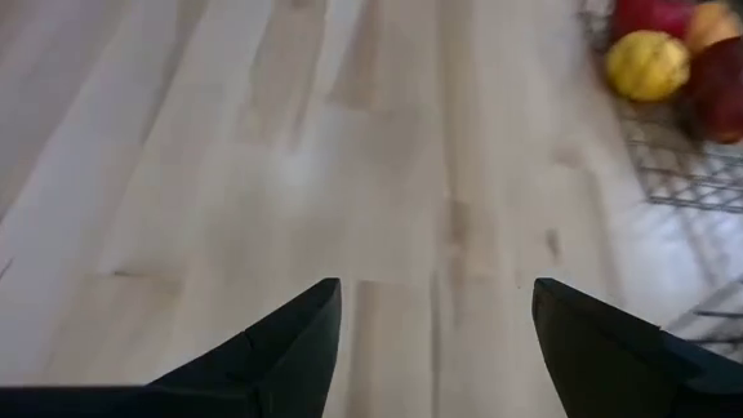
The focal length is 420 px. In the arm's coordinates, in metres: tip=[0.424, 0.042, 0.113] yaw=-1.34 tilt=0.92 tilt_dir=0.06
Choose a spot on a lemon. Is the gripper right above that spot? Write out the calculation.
Lemon: at (646, 59)
Going straight down, the gripper lands at: (377, 389)
Gap right in the image ≈ 0.209 m
Gap up in the image ≈ 0.262 m
Image right, in the arm's axes = (cos(yaw), sin(yaw)) = (cos(-1.34), sin(-1.34)) = (0.229, -0.973)
Image up, in the arm's axes = (-sin(yaw), cos(yaw)) = (0.973, 0.229)
Move = gap right × image right + gap up × image up = 0.209 × (0.229, -0.973) + 0.262 × (0.973, 0.229) = (0.303, -0.143) m
New position = tip + move = (0.424, 0.042) + (0.303, -0.143) = (0.727, -0.101) m
Distance to move = √(0.303² + (-0.143)²) = 0.335 m
Lined up (within 0.02 m)? 0.335 ≥ 0.02, so no
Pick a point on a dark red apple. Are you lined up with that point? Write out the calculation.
Dark red apple: at (735, 101)
Going straight down, the gripper lands at: (377, 389)
Gap right in the image ≈ 0.274 m
Gap up in the image ≈ 0.221 m
Image right, in the arm's axes = (cos(yaw), sin(yaw)) = (cos(-1.34), sin(-1.34)) = (0.229, -0.973)
Image up, in the arm's axes = (-sin(yaw), cos(yaw)) = (0.973, 0.229)
Move = gap right × image right + gap up × image up = 0.274 × (0.229, -0.973) + 0.221 × (0.973, 0.229) = (0.278, -0.216) m
New position = tip + move = (0.424, 0.042) + (0.278, -0.216) = (0.702, -0.174) m
Distance to move = √(0.278² + (-0.216)²) = 0.352 m
Lined up (within 0.02 m)? 0.352 ≥ 0.02, so no
